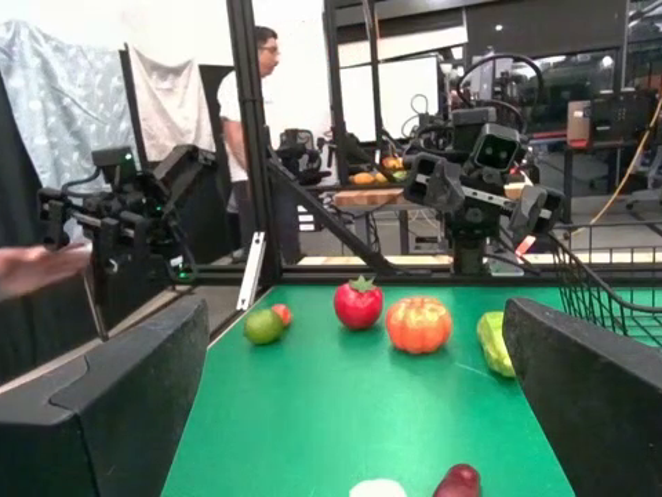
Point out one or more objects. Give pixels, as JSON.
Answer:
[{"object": "person", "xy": [232, 100]}]

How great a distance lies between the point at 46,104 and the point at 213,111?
4.233 feet

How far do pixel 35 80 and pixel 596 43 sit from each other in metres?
3.730

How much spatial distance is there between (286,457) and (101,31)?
10.339 feet

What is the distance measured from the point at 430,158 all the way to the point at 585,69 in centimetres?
349.8

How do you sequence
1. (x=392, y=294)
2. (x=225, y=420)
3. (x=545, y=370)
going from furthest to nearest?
(x=392, y=294)
(x=225, y=420)
(x=545, y=370)

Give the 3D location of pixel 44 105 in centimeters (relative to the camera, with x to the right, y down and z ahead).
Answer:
(-156.4, -78.0, 240.6)

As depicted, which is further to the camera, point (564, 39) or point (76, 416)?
point (564, 39)

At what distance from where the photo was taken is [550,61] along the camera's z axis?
3.374 meters

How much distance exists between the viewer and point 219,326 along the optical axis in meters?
0.698

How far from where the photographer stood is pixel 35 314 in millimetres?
2312

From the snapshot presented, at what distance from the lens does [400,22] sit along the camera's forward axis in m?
3.566

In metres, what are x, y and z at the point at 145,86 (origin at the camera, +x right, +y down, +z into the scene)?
(-1.267, -1.107, 3.031)

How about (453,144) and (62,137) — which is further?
(62,137)

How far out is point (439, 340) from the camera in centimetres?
55.0

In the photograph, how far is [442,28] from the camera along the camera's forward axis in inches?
138.71

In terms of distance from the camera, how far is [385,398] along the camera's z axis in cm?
48.4

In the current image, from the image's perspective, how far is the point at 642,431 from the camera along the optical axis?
6.8 centimetres
